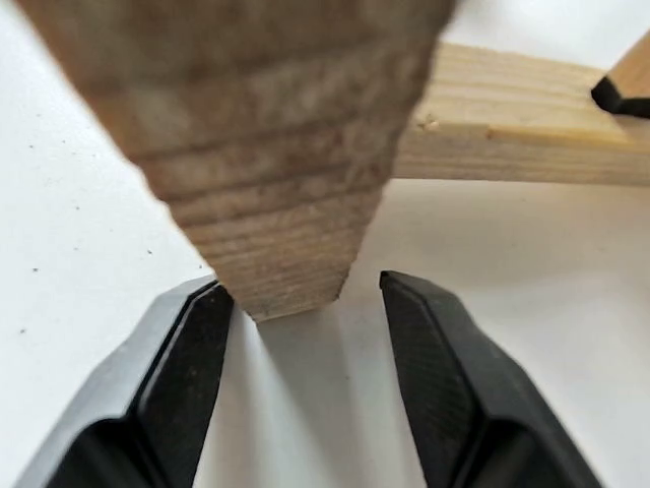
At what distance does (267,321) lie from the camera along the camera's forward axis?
0.325 feet

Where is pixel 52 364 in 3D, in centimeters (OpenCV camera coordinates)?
(-7.6, 2.9, 8.8)

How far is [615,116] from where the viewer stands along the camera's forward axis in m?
0.106

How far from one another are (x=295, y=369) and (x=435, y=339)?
0.048 m

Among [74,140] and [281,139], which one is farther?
[74,140]

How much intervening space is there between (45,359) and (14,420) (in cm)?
1.7

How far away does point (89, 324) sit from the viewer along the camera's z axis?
9.3cm

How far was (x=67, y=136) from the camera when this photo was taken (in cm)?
11.6

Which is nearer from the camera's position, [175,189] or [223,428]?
[175,189]

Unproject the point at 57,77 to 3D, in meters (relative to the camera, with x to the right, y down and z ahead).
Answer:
(-0.109, -0.077, 0.126)

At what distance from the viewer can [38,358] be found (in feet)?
0.287

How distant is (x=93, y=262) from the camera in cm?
10.0

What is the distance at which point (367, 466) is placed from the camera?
0.087 meters

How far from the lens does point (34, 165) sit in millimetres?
110

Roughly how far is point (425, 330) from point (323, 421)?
44mm

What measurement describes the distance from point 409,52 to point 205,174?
0.026m

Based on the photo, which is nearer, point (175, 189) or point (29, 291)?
point (175, 189)

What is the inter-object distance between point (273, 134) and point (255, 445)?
0.084 meters

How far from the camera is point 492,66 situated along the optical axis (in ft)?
0.307

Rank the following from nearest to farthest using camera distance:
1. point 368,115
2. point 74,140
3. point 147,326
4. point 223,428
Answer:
point 368,115, point 147,326, point 223,428, point 74,140

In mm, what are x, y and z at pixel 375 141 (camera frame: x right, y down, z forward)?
(7, -15, 39)

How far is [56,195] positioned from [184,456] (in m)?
0.100

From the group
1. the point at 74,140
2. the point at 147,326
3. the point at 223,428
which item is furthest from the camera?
the point at 74,140
